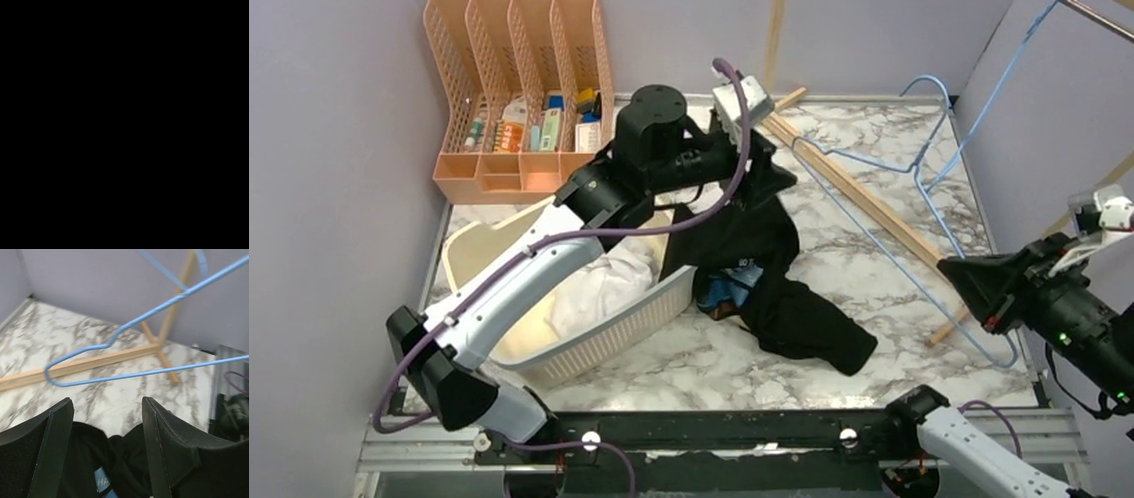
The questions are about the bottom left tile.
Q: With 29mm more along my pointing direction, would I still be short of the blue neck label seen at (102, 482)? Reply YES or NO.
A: NO.
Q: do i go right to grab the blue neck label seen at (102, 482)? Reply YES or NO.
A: NO.
